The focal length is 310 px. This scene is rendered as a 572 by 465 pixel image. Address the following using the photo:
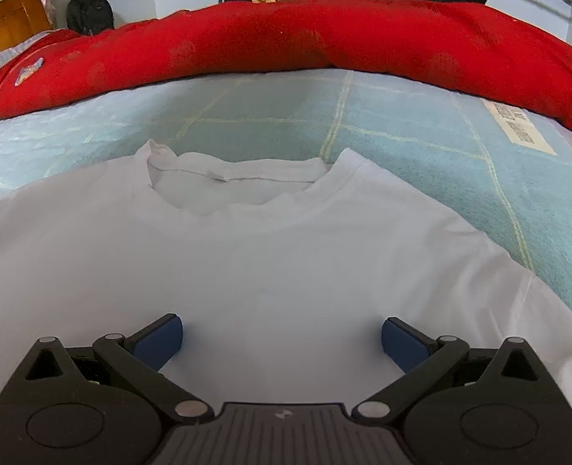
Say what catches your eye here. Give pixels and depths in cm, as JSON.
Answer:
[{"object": "long red quilt", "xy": [294, 37], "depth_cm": 38.9}, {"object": "pale green blanket", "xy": [481, 158], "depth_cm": 24.7}]

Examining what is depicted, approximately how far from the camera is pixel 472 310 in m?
0.130

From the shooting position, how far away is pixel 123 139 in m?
0.307

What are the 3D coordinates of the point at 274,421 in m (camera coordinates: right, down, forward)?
(-0.002, 0.037, 0.052)

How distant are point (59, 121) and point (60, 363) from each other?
57.9 cm

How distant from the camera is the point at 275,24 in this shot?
1.276ft

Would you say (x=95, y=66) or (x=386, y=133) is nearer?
(x=386, y=133)

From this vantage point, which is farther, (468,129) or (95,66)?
(95,66)

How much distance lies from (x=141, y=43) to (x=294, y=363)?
0.584 metres

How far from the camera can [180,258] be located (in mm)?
159

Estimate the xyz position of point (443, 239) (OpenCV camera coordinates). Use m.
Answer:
(0.088, 0.003, 0.158)

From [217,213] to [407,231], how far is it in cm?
11.0

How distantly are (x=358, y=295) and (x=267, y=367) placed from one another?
5.3 centimetres

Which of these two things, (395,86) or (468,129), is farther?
(395,86)

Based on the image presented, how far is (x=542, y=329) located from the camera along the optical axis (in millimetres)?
117

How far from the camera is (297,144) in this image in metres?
0.259

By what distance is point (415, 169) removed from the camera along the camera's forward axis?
0.229 meters

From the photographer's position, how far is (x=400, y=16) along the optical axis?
1.200 feet
